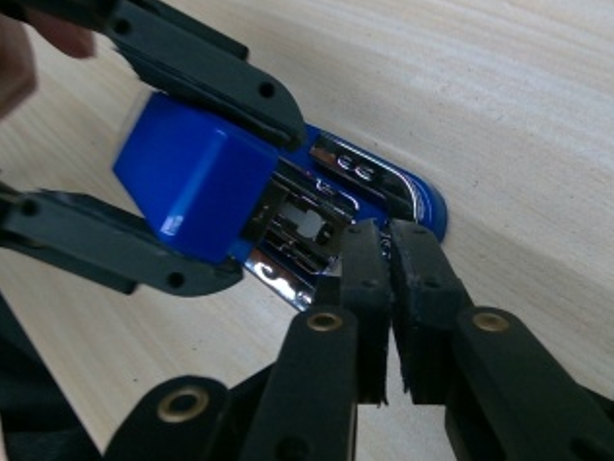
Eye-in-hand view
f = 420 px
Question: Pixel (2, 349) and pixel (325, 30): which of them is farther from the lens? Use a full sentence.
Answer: Between pixel (2, 349) and pixel (325, 30), the greater distance from the camera belongs to pixel (2, 349).

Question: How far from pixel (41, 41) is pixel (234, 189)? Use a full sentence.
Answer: The actual distance between pixel (234, 189) and pixel (41, 41) is close to 11.3 inches.

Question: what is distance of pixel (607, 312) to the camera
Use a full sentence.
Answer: The z-distance from the camera to pixel (607, 312) is 4.2 inches.

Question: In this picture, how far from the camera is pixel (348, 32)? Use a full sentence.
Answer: The range from the camera to pixel (348, 32) is 6.7 inches.

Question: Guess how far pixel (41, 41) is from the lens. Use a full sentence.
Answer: The estimated depth of pixel (41, 41) from the camera is 11.3 inches.

